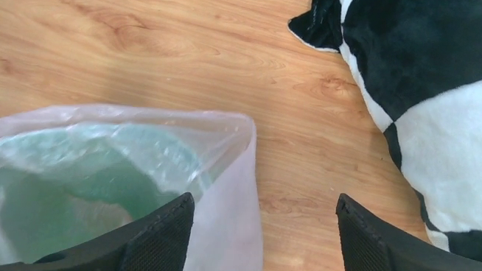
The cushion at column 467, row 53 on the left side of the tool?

No.

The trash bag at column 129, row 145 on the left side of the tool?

Yes.

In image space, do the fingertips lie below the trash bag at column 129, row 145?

Yes.

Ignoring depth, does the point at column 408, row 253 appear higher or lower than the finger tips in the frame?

Lower.

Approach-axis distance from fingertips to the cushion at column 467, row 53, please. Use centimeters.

16.4

